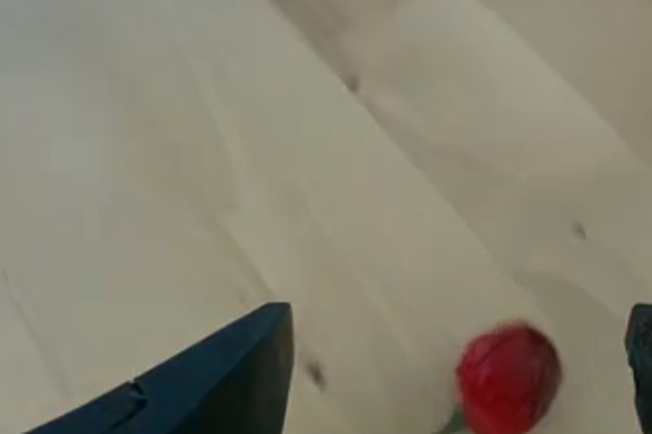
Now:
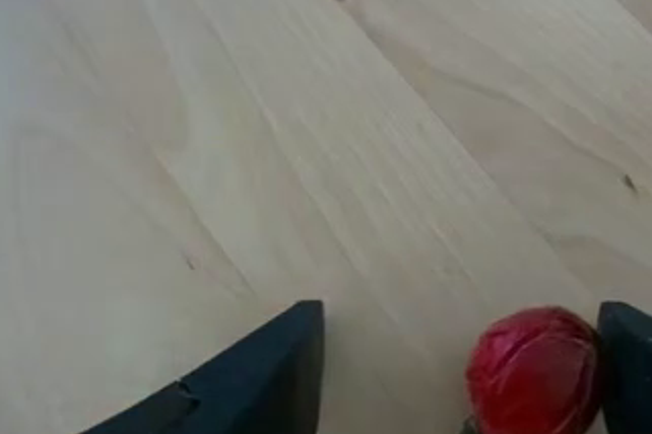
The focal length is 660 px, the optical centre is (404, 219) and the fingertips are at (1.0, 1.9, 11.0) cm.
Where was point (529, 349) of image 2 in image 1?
[502, 351]
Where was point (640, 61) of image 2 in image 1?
[593, 140]
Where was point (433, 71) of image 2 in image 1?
[427, 147]
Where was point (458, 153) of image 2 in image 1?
[446, 210]
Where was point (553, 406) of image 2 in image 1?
[520, 393]
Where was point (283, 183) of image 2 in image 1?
[313, 235]
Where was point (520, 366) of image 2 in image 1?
[496, 363]
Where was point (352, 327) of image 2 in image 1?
[364, 342]
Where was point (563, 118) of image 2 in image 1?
[529, 182]
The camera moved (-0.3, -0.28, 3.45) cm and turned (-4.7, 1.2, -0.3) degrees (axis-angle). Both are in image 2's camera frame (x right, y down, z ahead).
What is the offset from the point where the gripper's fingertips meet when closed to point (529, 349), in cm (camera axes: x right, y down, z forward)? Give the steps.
Same point in image 1: (502, 351)
Lens distortion: small
Corrected for the turn = (502, 351) rotated by (4.7, -1.2, 0.3) degrees = (486, 296)
Shift in y = 296 - 349 = -53 px
Pixels from centre = 296 - 219 = 77 px
Depth = (focal length · move down - pixels from centre · move ahead) / shift = (660 · (-0.28) - 77 · 3.45) / (-53) = (-184.8 - 265.65) / (-53) = -450.45 / (-53) = 8.5 cm
Right of the camera = (x - centre x) · depth / focal length = (529 - 404) · 8.5 / 660 = 1.6 cm
Down from the camera = (y - centre y) · depth / focal length = (349 - 219) · 8.5 / 660 = 1.7 cm
From the fingertips = (right, down, depth) - fingertips = (1.6, 1.7, 8.5) - (1.0, 1.9, 11.0) = (0.6, -0.2, -2.5) cm
Would the fingertips close on that exact spot? maybe
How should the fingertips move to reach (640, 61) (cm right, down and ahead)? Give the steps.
Same point in image 1: (593, 140)
Lens distortion: small
Corrected for the turn = (593, 140) rotated by (4.7, -1.2, 0.3) degrees = (581, 86)
Shift in x = 581 - 640 = -59 px
Pixels from centre = 581 - 404 = 177 px
Depth = (focal length · move right - pixels from centre · move ahead) / shift = (660 · (-0.3) - 177 · 3.45) / (-59) = (-198 - 610.65) / (-59) = -808.65 / (-59) = 13.7 cm
Right of the camera = (x - centre x) · depth / focal length = (640 - 404) · 13.7 / 660 = 4.9 cm
Down from the camera = (y - centre y) · depth / focal length = (61 - 219) · 13.7 / 660 = -3.3 cm
From the fingertips = (right, down, depth) - fingertips = (4.9, -3.3, 13.7) - (1.0, 1.9, 11.0) = (3.9, -5.2, 2.7) cm
Would the fingertips close on that exact spot? no
